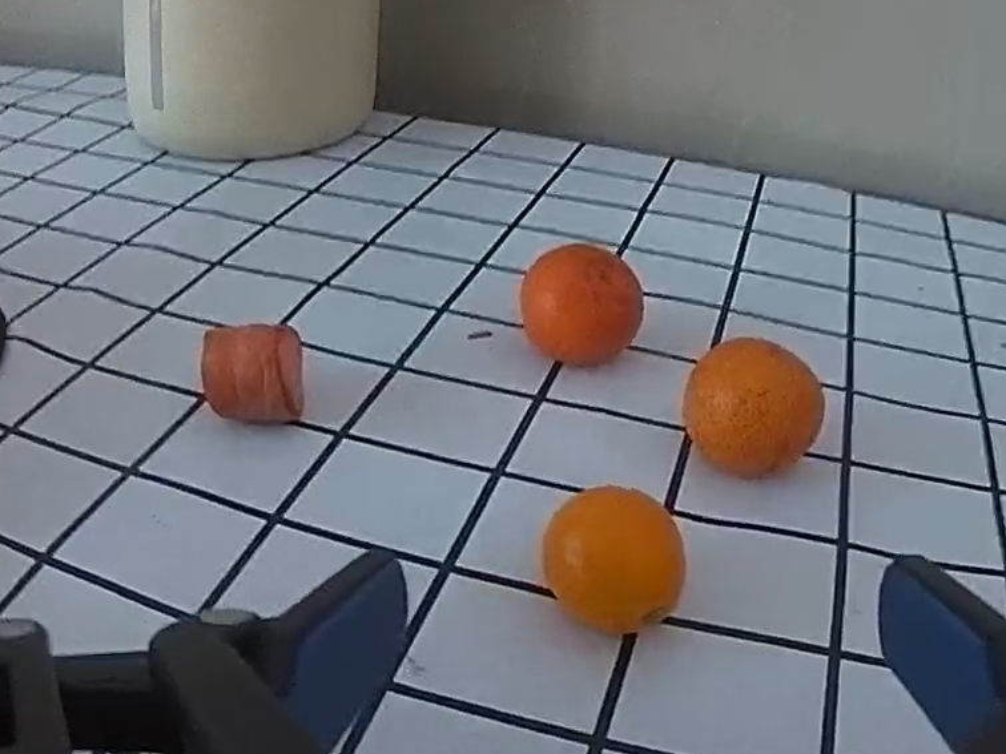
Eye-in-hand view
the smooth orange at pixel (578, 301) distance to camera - 12.2 inches
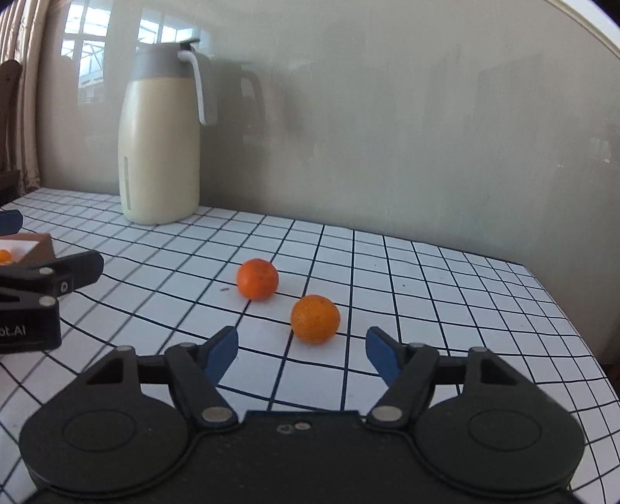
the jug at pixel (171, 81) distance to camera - 12.1 inches
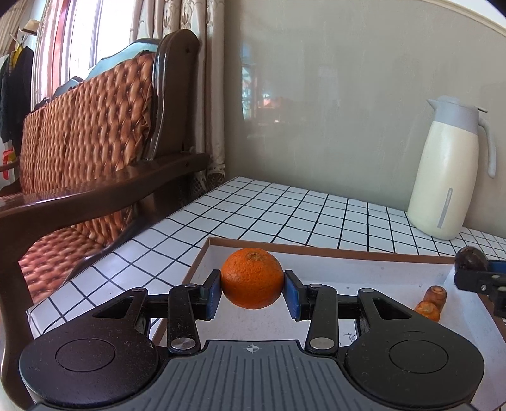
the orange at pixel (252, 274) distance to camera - 5.0 inches
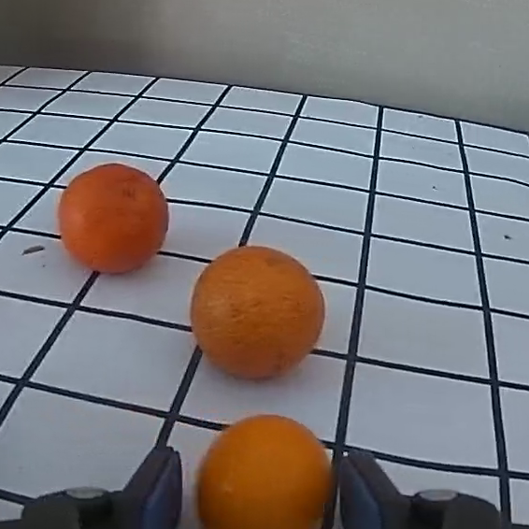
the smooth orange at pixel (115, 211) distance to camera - 9.2 inches
